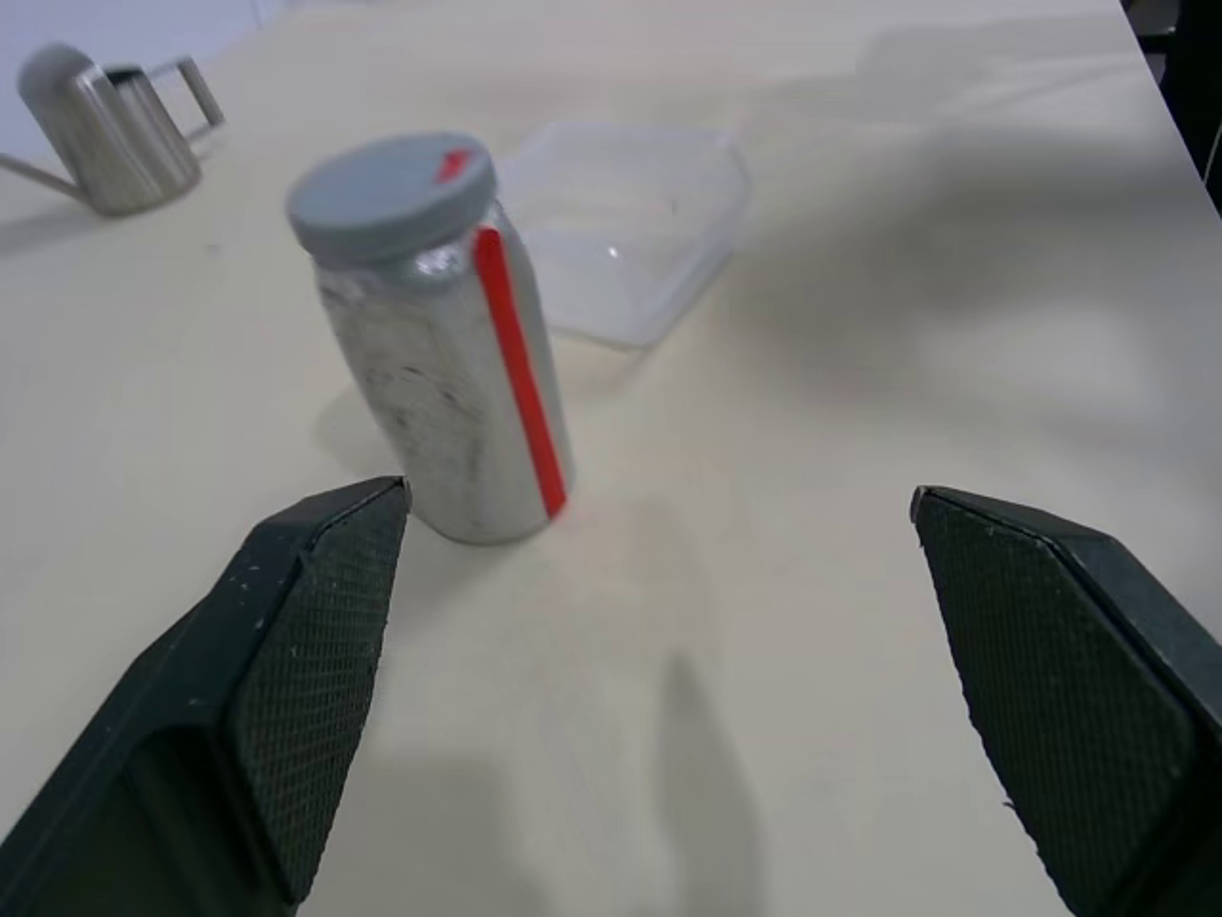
the jar span (cm) ... 12.2
width across the jar (cm) ... 5.5
